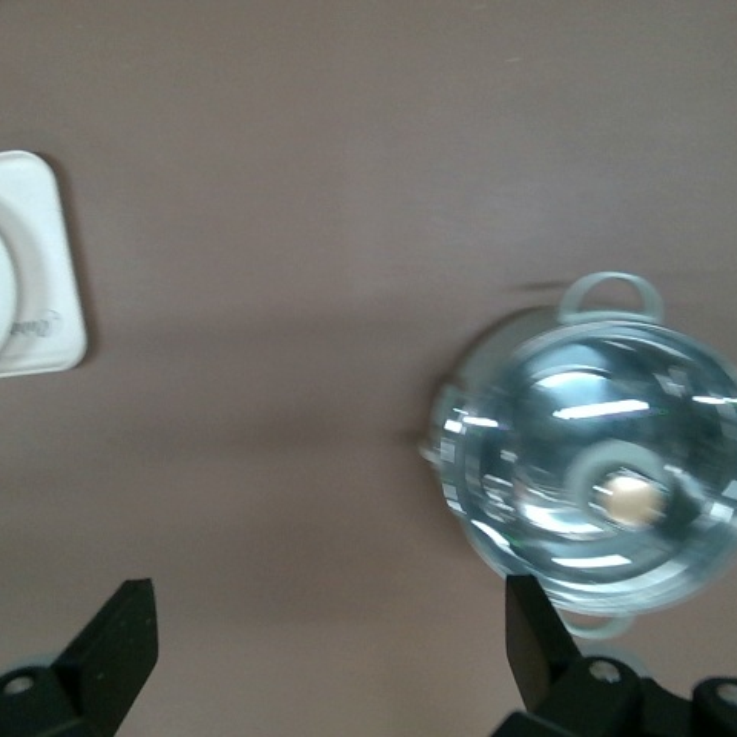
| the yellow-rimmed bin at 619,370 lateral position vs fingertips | Not in the image |
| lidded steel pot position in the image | 605,478 |
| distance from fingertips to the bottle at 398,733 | No bottle visible |
